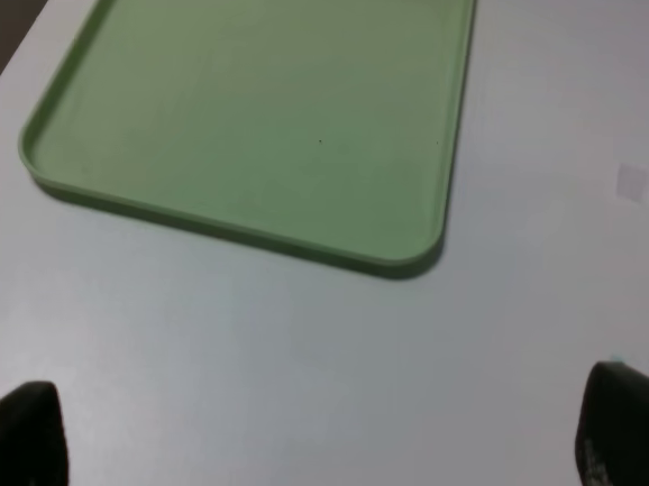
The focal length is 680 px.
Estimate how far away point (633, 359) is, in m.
0.386
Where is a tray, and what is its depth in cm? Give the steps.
Position in the image: (281, 117)
Edge pixels: (53, 78), (454, 133)
Apparent span = √((454 − 53)² + (133 − 78)²) = 405 px
Real span ≈ 26.7 cm
Distance from the camera = focal length × real span ÷ apparent span = 680 × 26.7 ÷ 405 = 44.8 cm
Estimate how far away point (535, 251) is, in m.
0.418
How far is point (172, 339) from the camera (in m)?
0.369
